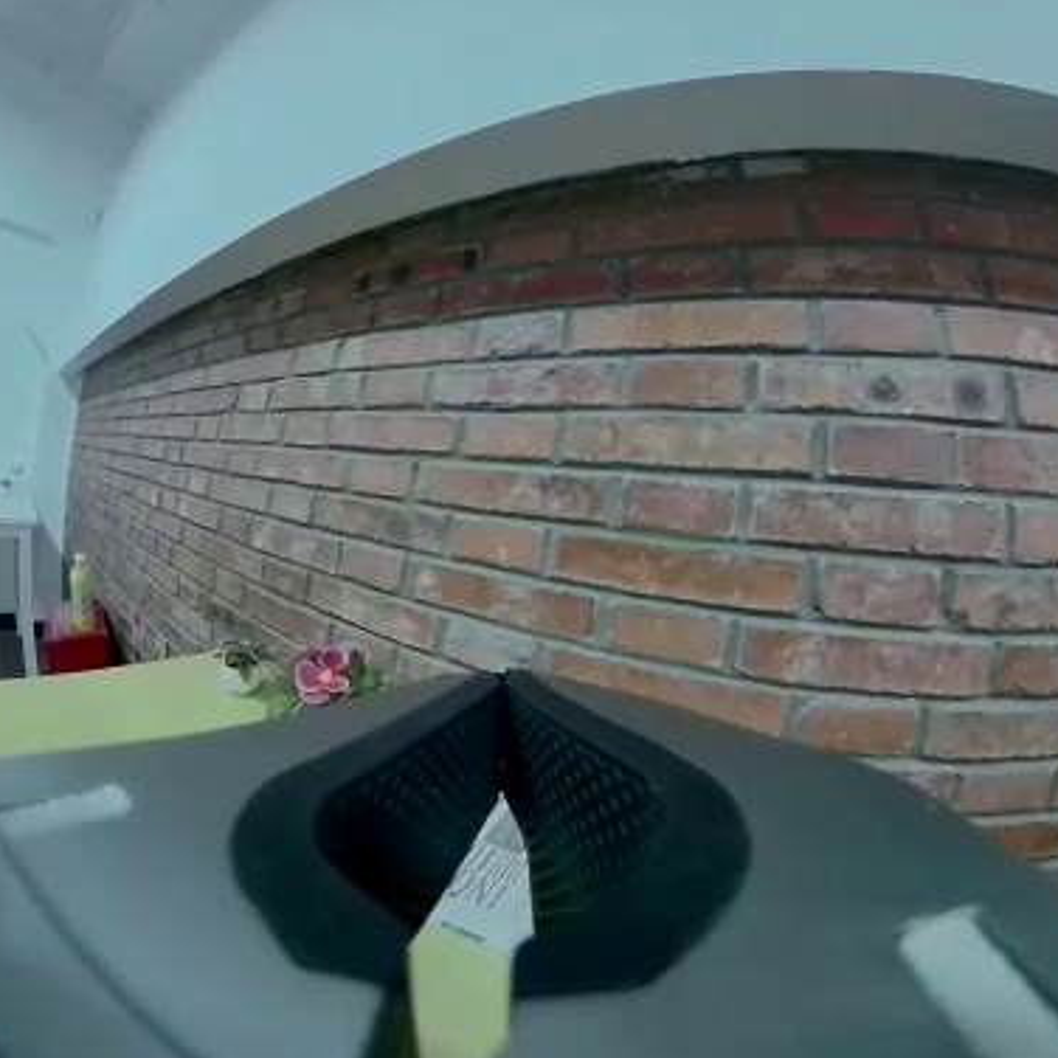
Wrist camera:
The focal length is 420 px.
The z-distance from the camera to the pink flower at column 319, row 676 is 0.39 m.
